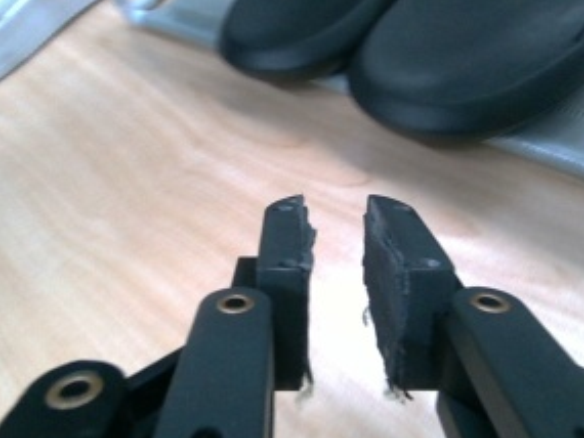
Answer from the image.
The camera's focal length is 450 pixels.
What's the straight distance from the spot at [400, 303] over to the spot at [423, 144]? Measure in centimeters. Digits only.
13.7
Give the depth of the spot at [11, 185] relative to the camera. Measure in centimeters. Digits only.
27.2
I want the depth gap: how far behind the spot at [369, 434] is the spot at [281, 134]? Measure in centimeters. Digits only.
8.3
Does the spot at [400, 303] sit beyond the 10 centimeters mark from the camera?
No.
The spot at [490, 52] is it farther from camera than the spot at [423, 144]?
No.
